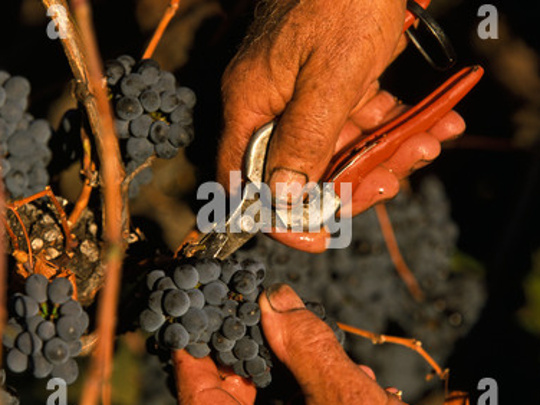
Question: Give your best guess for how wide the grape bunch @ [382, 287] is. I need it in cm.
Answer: Just about 13.5 centimetres.

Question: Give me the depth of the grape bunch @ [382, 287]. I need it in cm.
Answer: It's roughly 42.0 centimetres from the lens.

